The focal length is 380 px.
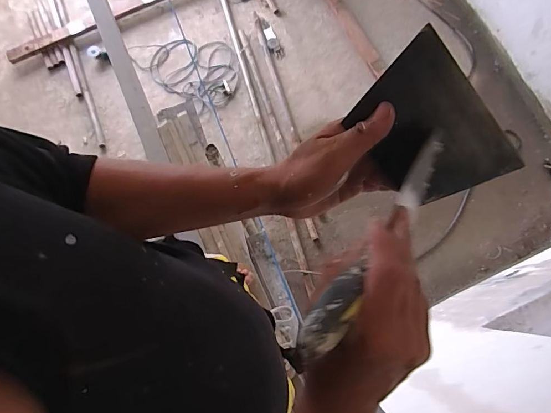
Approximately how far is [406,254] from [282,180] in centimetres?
12.0

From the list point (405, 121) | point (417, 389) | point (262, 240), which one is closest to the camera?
point (405, 121)

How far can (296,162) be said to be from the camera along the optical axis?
331 millimetres

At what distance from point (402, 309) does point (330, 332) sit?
5.5cm

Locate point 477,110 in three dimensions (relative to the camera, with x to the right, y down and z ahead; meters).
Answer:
(0.164, -0.078, 0.309)

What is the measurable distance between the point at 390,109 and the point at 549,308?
5.441 feet

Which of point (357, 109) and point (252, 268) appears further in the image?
point (252, 268)

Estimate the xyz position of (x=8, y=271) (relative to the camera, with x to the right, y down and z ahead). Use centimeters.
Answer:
(-12.2, 3.0, 17.9)

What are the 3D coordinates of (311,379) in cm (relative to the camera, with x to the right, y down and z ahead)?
(2.7, 12.8, 28.5)

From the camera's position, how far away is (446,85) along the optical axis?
301 millimetres

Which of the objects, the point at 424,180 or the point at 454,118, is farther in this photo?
the point at 424,180

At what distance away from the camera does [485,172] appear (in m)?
0.34

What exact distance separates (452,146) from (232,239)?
1228mm

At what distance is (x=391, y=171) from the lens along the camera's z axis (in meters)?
0.36

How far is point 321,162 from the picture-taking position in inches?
12.35

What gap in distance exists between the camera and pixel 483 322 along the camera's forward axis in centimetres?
157.8

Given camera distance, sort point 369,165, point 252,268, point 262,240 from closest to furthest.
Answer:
point 369,165 → point 252,268 → point 262,240

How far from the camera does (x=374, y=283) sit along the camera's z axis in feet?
0.82

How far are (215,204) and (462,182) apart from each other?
0.23 meters

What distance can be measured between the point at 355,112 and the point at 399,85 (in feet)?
0.13

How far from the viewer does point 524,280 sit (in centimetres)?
193.9

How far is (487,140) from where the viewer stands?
322 mm

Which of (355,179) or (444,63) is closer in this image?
(444,63)
